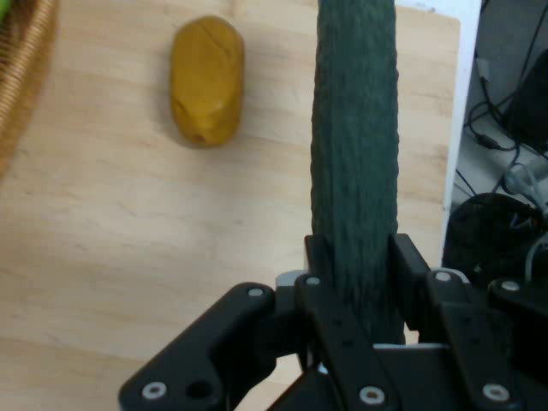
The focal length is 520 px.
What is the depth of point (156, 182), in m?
0.368
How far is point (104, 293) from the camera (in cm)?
34.3
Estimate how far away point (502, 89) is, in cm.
115.4
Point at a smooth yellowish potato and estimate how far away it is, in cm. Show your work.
Pixel: (206, 80)
Endpoints: (169, 81), (243, 81)
Apparent span = 243 − 169 = 74 px
Physical span ≈ 4.9 cm
Distance from the camera = focal length × physical span ÷ apparent span = 520 × 4.9 ÷ 74 = 34.4 cm
